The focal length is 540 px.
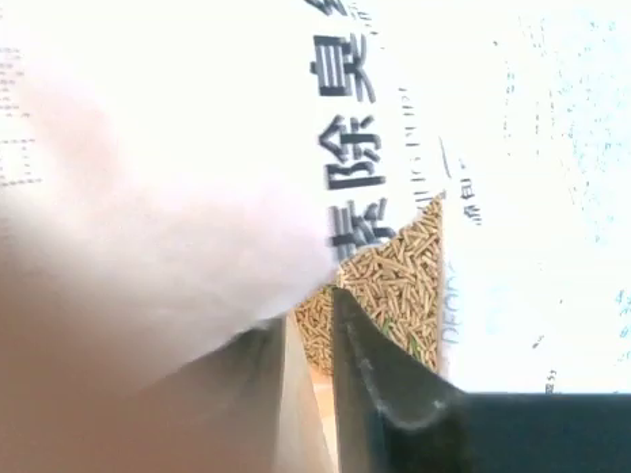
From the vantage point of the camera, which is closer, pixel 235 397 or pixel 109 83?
pixel 109 83

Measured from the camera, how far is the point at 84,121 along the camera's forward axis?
0.055 m

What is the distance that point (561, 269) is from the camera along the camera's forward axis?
267 mm

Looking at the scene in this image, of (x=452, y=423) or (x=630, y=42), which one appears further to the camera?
(x=630, y=42)

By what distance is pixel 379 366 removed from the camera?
9.1 cm

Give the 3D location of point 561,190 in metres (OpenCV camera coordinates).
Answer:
(0.123, -0.023, 0.267)

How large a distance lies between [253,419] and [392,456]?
42mm

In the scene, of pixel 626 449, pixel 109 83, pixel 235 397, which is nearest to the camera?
pixel 626 449

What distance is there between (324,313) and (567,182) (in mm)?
148

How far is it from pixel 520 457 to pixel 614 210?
26.8 centimetres

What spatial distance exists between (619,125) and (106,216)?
10.75 inches

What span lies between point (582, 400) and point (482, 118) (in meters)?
0.258

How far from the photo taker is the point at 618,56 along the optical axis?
261 millimetres

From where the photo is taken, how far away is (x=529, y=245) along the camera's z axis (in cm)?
26.9

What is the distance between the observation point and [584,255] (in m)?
0.266

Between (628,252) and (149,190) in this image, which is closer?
(149,190)

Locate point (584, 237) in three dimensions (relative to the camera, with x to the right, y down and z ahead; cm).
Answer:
(13.4, 0.1, 26.6)

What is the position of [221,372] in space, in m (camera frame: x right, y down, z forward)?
(-0.015, 0.022, 0.088)

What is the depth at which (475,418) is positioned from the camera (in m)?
0.039

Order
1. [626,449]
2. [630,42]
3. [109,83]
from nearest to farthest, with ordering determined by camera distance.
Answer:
[626,449], [109,83], [630,42]

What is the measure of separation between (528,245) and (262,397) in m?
0.205

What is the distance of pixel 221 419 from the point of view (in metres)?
0.071

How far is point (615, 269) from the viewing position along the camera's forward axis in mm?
263
